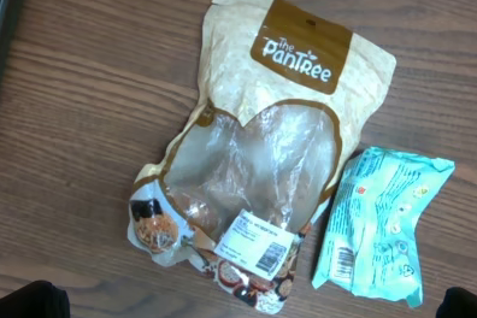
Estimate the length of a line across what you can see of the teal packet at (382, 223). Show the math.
Actual span: about 11.2 cm
Endpoints: (365, 296), (400, 152)
Span in the image = sqrt((400 - 365)^2 + (296 - 152)^2) = 148 px
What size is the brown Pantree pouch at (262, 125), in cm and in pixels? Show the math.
Actual span: about 21.1 cm
Endpoints: (196, 266), (314, 15)
Span in the image = sqrt((314 - 196)^2 + (266 - 15)^2) = 277 px
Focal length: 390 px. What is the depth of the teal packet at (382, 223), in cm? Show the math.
Depth = focal length * actual span / span in the image = 390 * 11.2 / 148 = 29.5 cm
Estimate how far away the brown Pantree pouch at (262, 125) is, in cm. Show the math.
Depth = focal length * actual span / span in the image = 390 * 21.1 / 277 = 29.7 cm
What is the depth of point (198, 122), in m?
0.282
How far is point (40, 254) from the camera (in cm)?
29.7
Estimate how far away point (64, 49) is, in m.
0.301
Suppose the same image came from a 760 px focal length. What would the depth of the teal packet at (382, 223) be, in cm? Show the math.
Depth = focal length * actual span / span in the image = 760 * 11.2 / 148 = 57.5 cm
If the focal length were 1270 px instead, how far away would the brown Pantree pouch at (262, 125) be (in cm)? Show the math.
Depth = focal length * actual span / span in the image = 1270 * 21.1 / 277 = 96.7 cm
